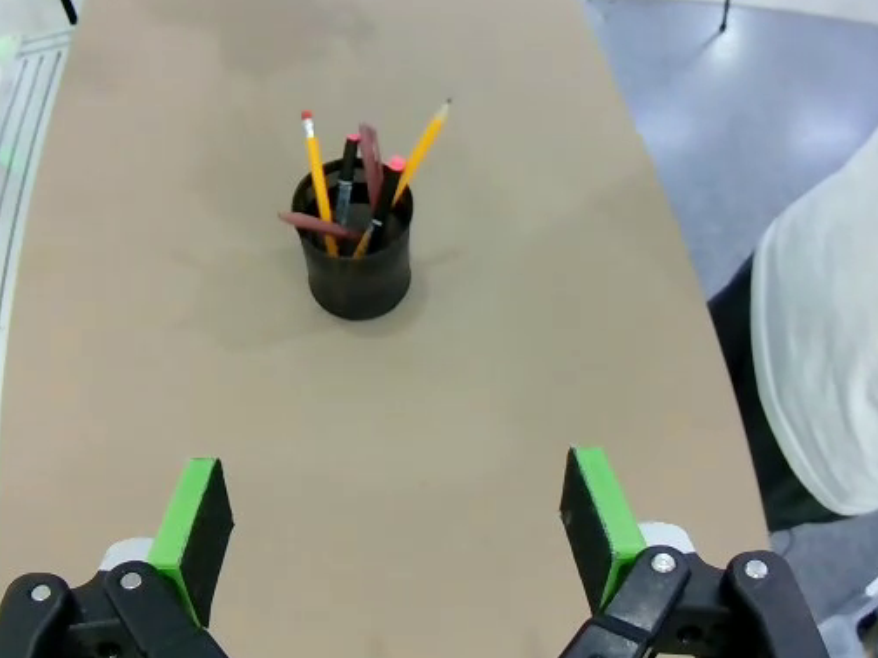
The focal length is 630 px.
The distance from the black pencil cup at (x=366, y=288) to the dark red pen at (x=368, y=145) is 10.1 cm.
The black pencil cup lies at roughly 44.8 cm from the camera.
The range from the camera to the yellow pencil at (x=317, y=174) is 42.2 cm.
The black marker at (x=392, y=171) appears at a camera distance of 41.4 cm.
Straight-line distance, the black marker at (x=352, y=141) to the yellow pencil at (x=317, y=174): 3.2 cm.
